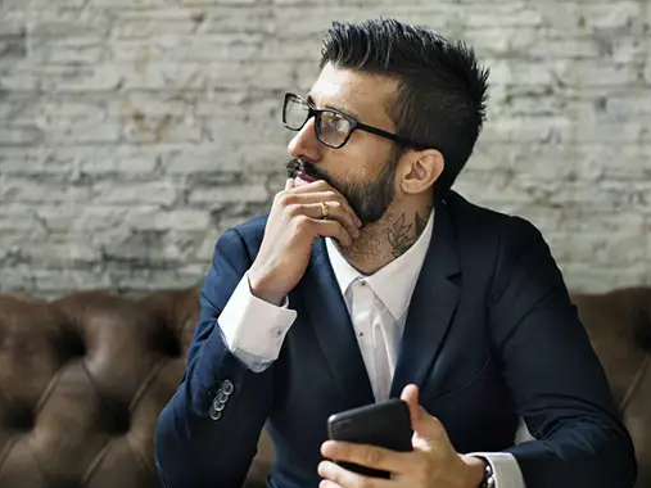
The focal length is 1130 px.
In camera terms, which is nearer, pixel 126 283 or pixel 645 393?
pixel 645 393

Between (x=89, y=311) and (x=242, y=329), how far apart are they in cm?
85

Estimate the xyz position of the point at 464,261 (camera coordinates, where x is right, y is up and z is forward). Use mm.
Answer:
(226, -28, 1841)

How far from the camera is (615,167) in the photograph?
2596mm

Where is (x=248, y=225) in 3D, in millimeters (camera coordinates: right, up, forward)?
(-132, 32, 1953)

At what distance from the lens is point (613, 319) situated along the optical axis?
2.33m

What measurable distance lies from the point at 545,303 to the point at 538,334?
0.06 m

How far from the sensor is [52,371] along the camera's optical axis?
2388mm

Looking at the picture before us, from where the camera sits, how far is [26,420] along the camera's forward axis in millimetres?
2387

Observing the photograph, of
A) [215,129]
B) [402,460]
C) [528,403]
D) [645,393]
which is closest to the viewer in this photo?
[402,460]

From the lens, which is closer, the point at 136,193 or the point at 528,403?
the point at 528,403

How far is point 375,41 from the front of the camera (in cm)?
189

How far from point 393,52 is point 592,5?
91cm

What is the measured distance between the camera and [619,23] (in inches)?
102

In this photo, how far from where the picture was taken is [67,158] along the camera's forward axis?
2.72 metres

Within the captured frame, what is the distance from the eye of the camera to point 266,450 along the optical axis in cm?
233

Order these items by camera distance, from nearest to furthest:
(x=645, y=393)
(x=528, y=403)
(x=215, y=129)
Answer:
(x=528, y=403) < (x=645, y=393) < (x=215, y=129)

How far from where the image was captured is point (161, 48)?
271 cm

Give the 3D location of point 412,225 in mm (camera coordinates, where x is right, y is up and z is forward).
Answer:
(149, 32, 1928)

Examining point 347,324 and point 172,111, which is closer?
point 347,324

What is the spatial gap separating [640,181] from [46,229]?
4.59ft

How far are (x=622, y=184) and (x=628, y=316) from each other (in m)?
0.40

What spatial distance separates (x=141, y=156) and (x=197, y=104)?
0.18m
